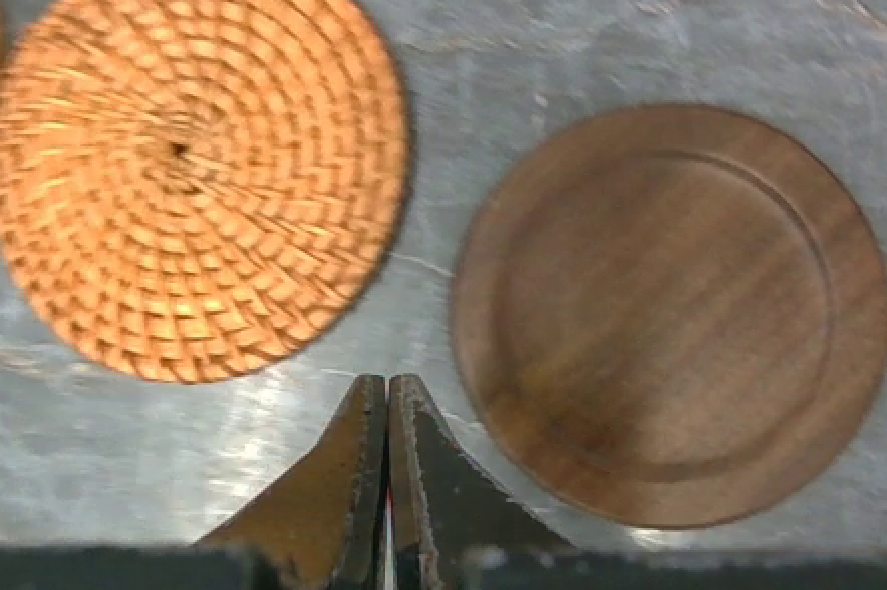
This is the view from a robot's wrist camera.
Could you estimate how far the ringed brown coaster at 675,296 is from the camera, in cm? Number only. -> 18.2
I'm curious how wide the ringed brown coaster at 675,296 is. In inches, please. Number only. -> 3.5
